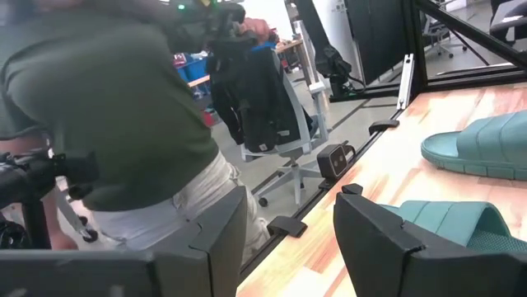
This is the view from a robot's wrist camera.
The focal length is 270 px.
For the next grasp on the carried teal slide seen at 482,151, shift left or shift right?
right
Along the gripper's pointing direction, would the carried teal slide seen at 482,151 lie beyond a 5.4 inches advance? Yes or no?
yes
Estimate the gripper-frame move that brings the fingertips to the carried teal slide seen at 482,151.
10.7 inches right, 2.6 inches down, 8.8 inches forward
